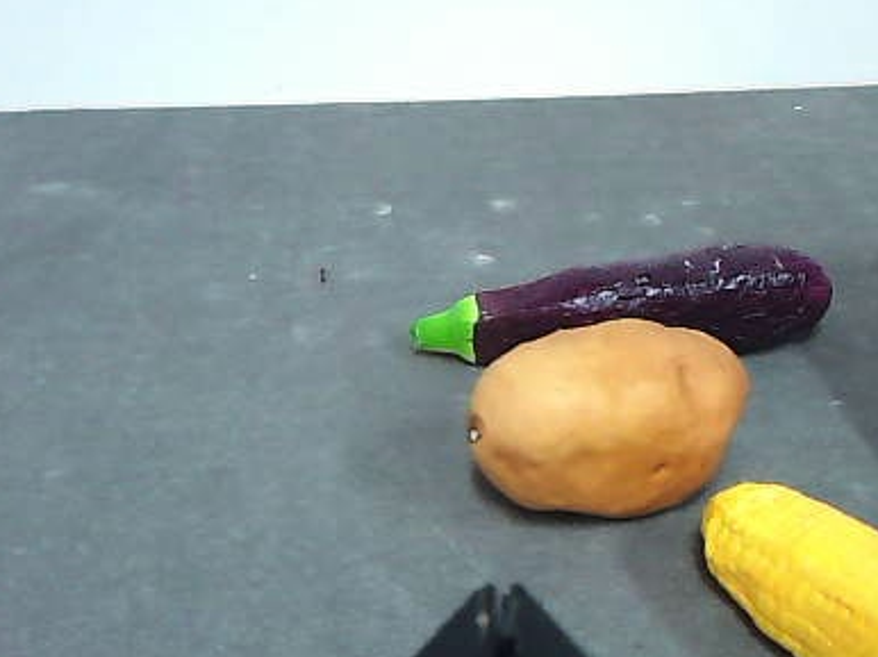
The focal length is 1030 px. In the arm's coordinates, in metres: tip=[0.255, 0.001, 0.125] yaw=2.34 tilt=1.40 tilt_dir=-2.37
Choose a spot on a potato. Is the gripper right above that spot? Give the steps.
Potato: pixel (608, 417)
Going straight down, the gripper lands: below the image
Error right in the image: about 0.032 m
Error up in the image: about 0.158 m
Image right, in the arm's axes = (cos(yaw), sin(yaw)) = (cos(2.34), sin(2.34)) = (-0.696, 0.718)
Image up, in the arm's axes = (-sin(yaw), cos(yaw)) = (-0.718, -0.696)
Move = error right * image right + error up * image up = 0.032 * (-0.696, 0.718) + 0.158 * (-0.718, -0.696) = (-0.136, -0.087) m
New position = tip + move = (0.255, 0.001) + (-0.136, -0.087) = (0.119, -0.086) m
Distance to move = sqrt((-0.136)^2 + (-0.087)^2) = 0.161 m
Lined up (within 0.02 m)? 0.161 >= 0.02, so no
